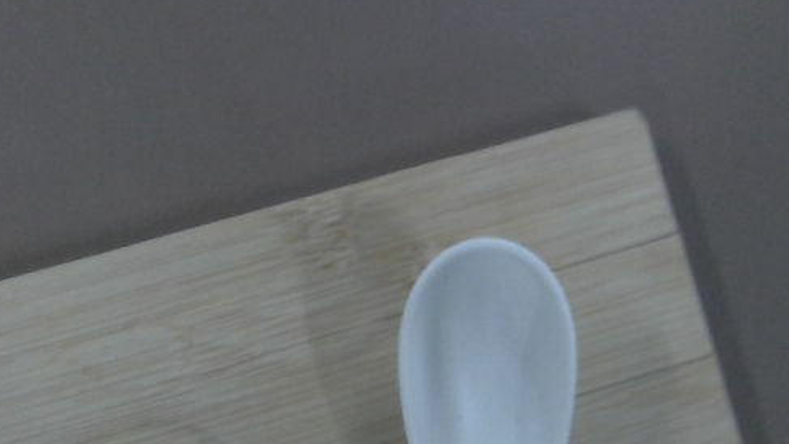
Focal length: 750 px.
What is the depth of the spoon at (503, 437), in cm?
16.6
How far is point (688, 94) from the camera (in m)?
0.209
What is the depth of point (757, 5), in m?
0.213
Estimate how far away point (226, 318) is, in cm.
17.8
